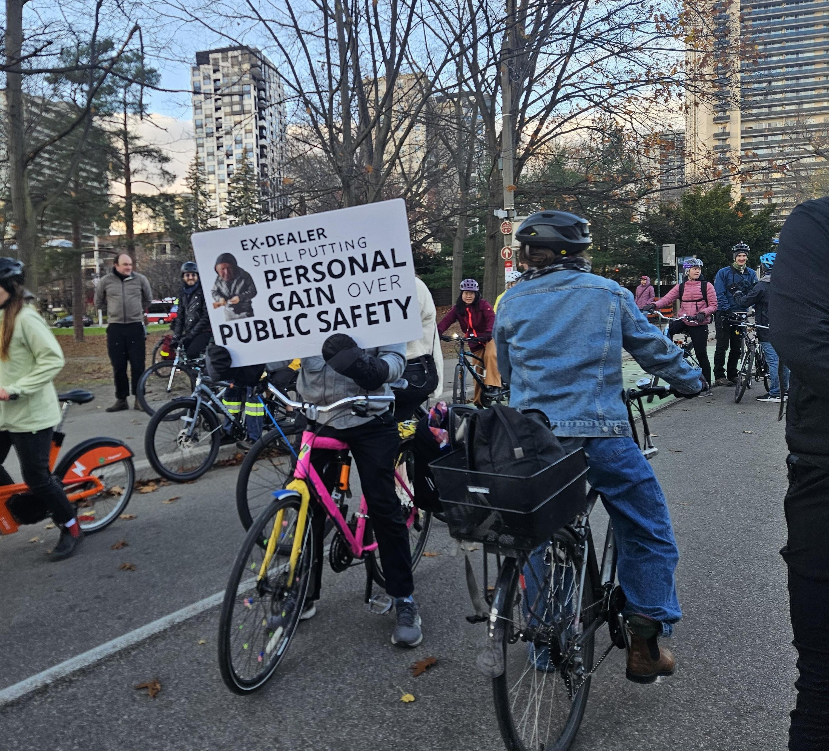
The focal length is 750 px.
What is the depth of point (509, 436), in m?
2.35
